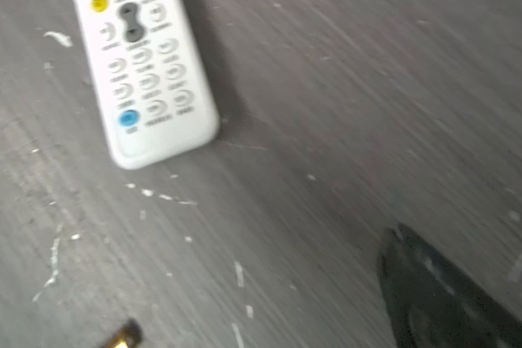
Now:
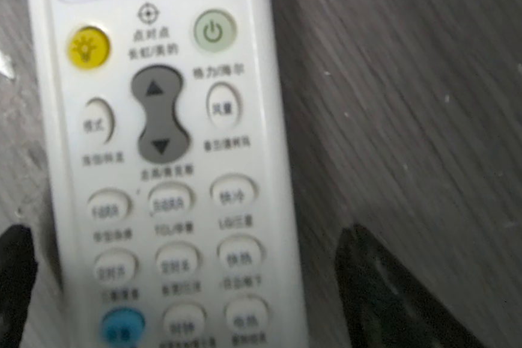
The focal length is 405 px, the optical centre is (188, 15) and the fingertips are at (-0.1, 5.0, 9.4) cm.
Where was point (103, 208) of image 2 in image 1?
[113, 65]
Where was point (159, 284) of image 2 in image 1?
[141, 95]
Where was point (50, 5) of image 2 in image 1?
out of view
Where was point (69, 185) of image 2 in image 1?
[98, 60]
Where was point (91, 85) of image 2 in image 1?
[102, 17]
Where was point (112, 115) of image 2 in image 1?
[112, 27]
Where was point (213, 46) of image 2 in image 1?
out of view
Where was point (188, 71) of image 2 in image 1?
[140, 2]
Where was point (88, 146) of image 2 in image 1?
[103, 42]
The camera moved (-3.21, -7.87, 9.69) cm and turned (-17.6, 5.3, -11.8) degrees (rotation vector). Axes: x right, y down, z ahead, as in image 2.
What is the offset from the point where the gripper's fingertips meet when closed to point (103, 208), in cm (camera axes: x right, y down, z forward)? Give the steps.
Same point in image 1: (113, 65)
Lens distortion: small
Without the rotation = (113, 65) rotated by (17.6, -5.3, 11.8) degrees = (76, -81)
Shift in y = -81 - 208 = -289 px
Pixels from centre = -81 - 15 = -96 px
Depth = (focal length * move down - pixels from centre * move ahead) / shift = (405 * (-7.87) - (-96) * 9.69) / (-289) = (-3187.35 - (-930.24)) / (-289) = -2257.11 / (-289) = 7.8 cm
Right of the camera ~ -1.6 cm
Down from the camera ~ 3.5 cm
From the fingertips = (right, down, depth) - fingertips = (-1.6, 3.5, 7.8) - (-0.1, 5.0, 9.4) = (-1.5, -1.5, -1.6) cm
Between the fingers? no
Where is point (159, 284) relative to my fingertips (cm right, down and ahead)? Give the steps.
Same point in image 1: (141, 95)
Lens distortion: small
Without the rotation = (141, 95) rotated by (17.6, -5.3, 11.8) degrees = (100, -45)
Shift in y = -45 - 284 = -329 px
Pixels from centre = -45 - 15 = -60 px
Depth = (focal length * move down - pixels from centre * move ahead) / shift = (405 * (-7.87) - (-60) * 9.69) / (-329) = (-3187.35 - (-581.4)) / (-329) = -2605.95 / (-329) = 7.9 cm
Right of the camera ~ -0.6 cm
Down from the camera ~ 4.9 cm
From the fingertips = (right, down, depth) - fingertips = (-0.6, 4.9, 7.9) - (-0.1, 5.0, 9.4) = (-0.5, -0.1, -1.5) cm
Between the fingers? yes
